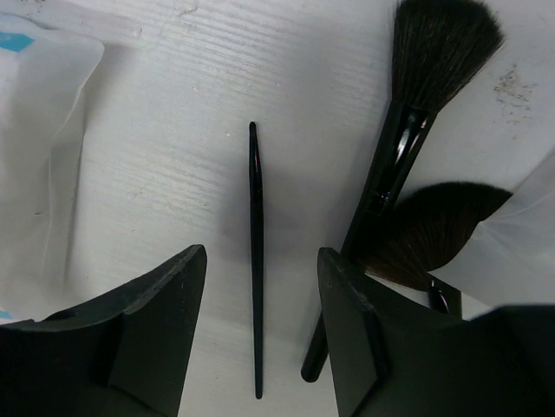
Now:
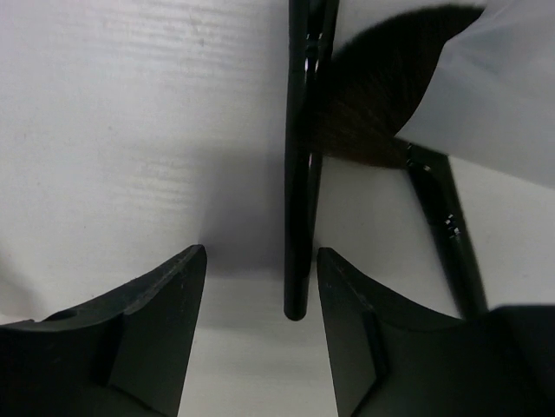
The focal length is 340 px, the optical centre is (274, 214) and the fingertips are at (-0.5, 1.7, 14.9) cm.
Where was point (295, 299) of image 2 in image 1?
[314, 362]
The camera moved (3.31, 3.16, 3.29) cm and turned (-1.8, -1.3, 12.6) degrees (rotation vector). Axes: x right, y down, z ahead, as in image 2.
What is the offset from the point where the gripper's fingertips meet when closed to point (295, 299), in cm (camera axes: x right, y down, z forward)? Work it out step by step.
Same point in image 1: (314, 362)
Lens distortion: small
Corrected for the turn = (314, 362) rotated by (1.8, 1.3, -12.6) degrees = (351, 337)
Shift in x = 351 − 295 = 56 px
Pixels from centre = 351 − 274 = 77 px
Depth = (focal length × move right − pixels from centre × move ahead) ÷ shift = (340 × 3.31 − 77 × 3.29) ÷ 56 = (1125.4 − 253.33) ÷ 56 = 872.07 ÷ 56 = 15.6 cm
Right of the camera = (x − centre x) × depth ÷ focal length = (295 − 274) × 15.6 ÷ 340 = 1.0 cm
Down from the camera = (y − centre y) × depth ÷ focal length = (299 − 214) × 15.6 ÷ 340 = 3.9 cm
Offset = (right, down, depth) − fingertips = (1.0, 3.9, 15.6) − (-0.5, 1.7, 14.9) = (1.5, 2.2, 0.7) cm
Would the fingertips close on that exact spot? no
